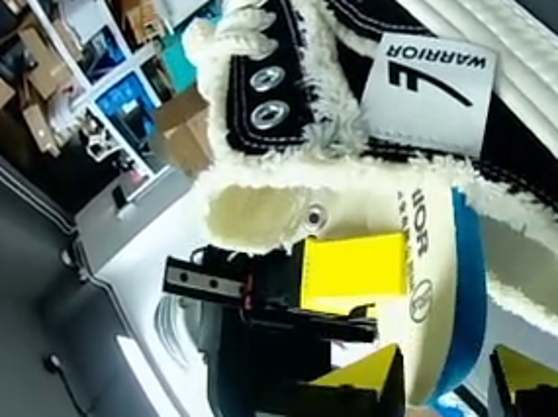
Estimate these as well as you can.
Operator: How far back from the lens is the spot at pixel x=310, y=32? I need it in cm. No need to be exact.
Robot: 12 cm
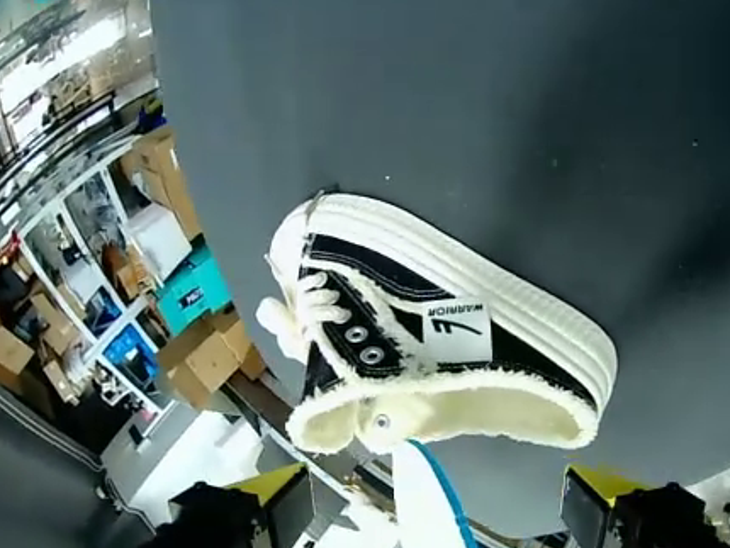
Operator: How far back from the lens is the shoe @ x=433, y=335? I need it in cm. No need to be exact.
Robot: 17 cm
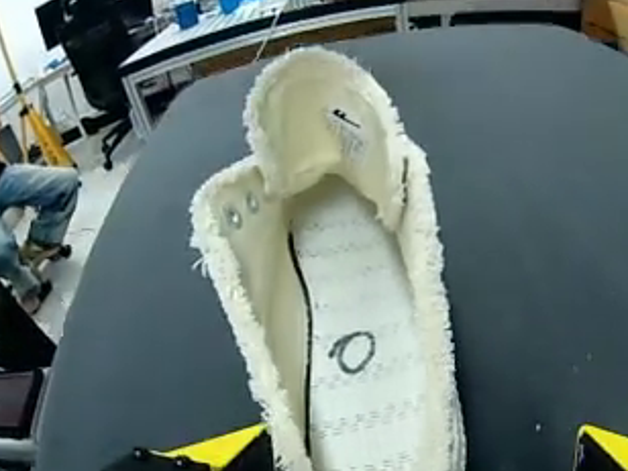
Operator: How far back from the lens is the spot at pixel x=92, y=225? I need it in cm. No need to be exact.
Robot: 215 cm
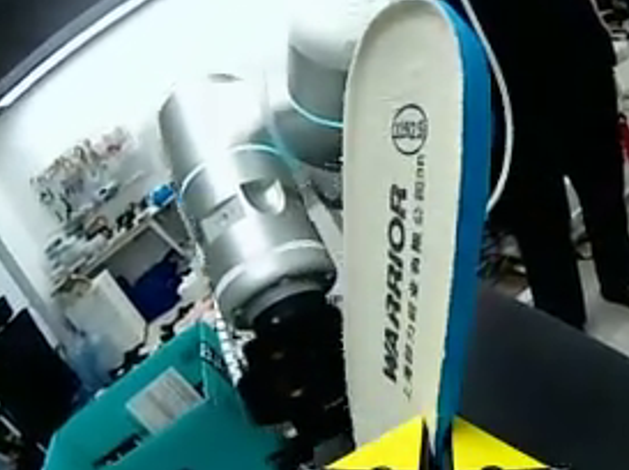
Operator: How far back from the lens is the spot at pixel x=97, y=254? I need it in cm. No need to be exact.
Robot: 402 cm
